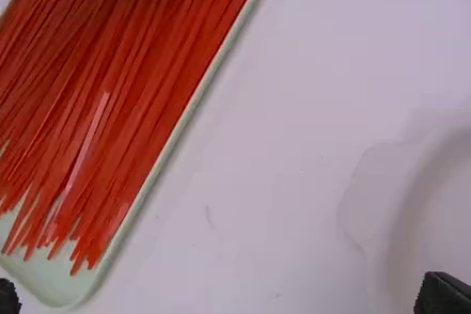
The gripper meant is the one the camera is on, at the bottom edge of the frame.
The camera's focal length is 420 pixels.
In the approach direction, what's the distance between the fingertips and the whole tray seen at (77, 291)?
Answer:
roughly 16.7 centimeters
The whole tray seen at (77, 291) - right of the hand or not?
Answer:
nope
